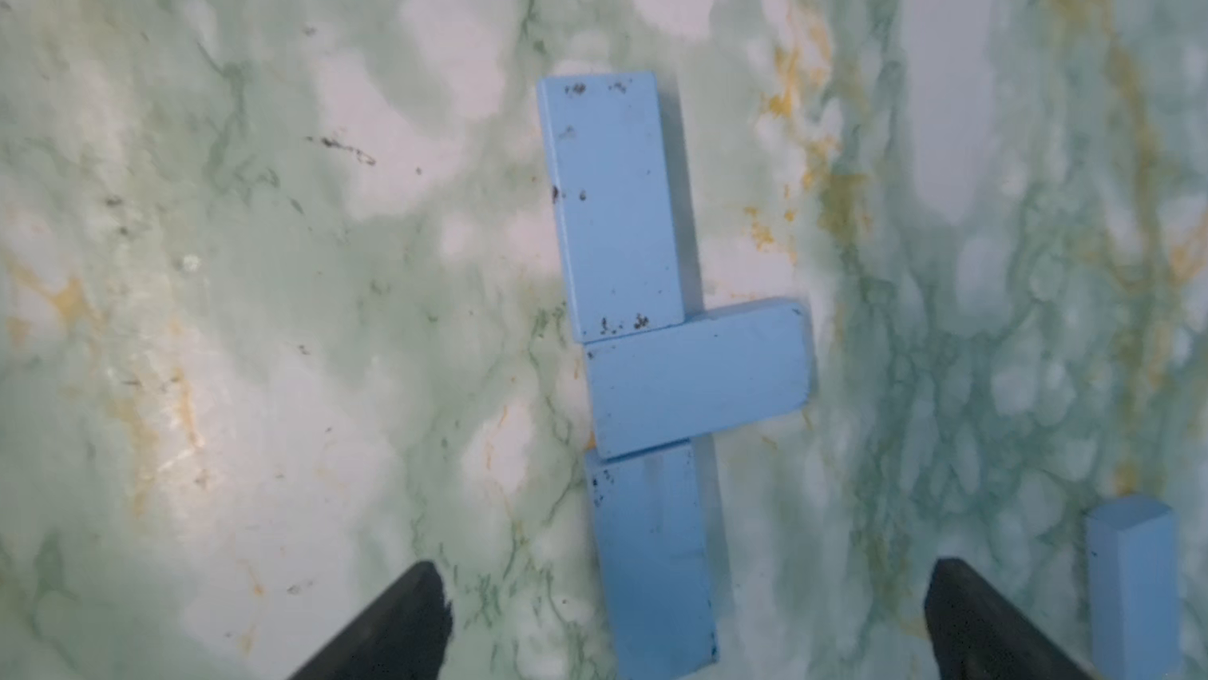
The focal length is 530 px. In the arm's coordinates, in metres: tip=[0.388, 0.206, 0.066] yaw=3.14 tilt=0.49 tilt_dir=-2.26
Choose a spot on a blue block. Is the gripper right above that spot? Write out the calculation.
Blue block: pixel (710, 374)
Going straight down, the gripper lands at: (622, 484)
Offset right in the image ≈ 0.024 m
Offset up in the image ≈ 0.025 m
Image right, in the arm's axes = (cos(yaw), sin(yaw)) = (cos(3.14), sin(3.14)) = (-1.000, 0.002)
Image up, in the arm's axes = (-sin(yaw), cos(yaw)) = (-0.002, -1.000)
Move = offset right × image right + offset up × image up = 0.024 × (-1.000, 0.002) + 0.025 × (-0.002, -1.000) = (-0.024, -0.025) m
New position = tip + move = (0.388, 0.206) + (-0.024, -0.025) = (0.364, 0.181) m
Distance to move = √((-0.024)² + (-0.025)²) = 0.035 m
Lined up (within 0.02 m)? 0.035 ≥ 0.02, so no
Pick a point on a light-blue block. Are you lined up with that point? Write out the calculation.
Light-blue block: pixel (1131, 527)
Going straight down, the gripper lands at: (622, 484)
Offset right in the image ≈ 0.190 m
Offset up in the image ≈ -0.041 m
Image right, in the arm's axes = (cos(yaw), sin(yaw)) = (cos(3.14), sin(3.14)) = (-1.000, 0.002)
Image up, in the arm's axes = (-sin(yaw), cos(yaw)) = (-0.002, -1.000)
Move = offset right × image right + offset up × image up = 0.190 × (-1.000, 0.002) + (-0.041) × (-0.002, -1.000) = (-0.190, 0.041) m
New position = tip + move = (0.388, 0.206) + (-0.190, 0.041) = (0.198, 0.247) m
Distance to move = √((-0.190)² + 0.041²) = 0.194 m
Lined up (within 0.02 m)? 0.194 ≥ 0.02, so no
